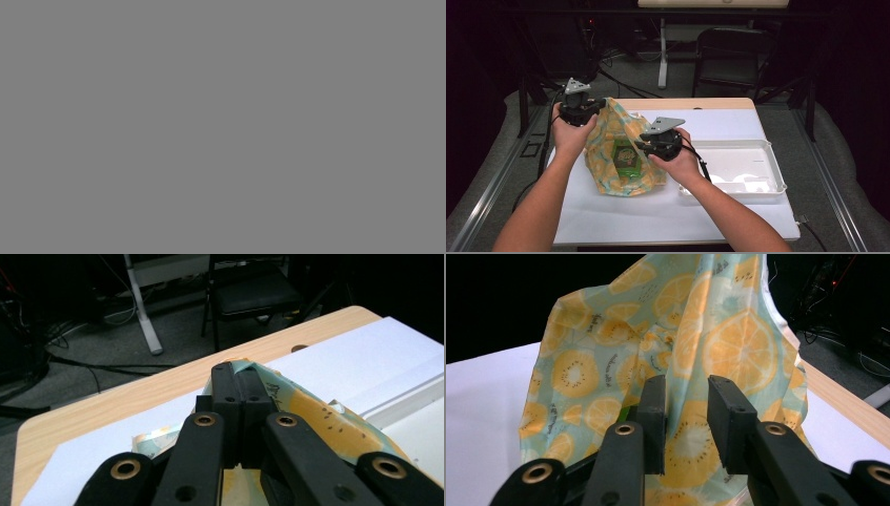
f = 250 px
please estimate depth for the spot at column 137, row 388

approximately 18.2 inches

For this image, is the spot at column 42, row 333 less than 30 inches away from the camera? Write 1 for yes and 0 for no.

0

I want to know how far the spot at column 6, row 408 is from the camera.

approximately 43.2 inches

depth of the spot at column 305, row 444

approximately 2.6 inches

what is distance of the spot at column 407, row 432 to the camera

approximately 14.4 inches

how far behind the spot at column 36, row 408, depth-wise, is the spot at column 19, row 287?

approximately 8.6 inches

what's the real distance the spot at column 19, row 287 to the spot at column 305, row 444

approximately 76.4 inches

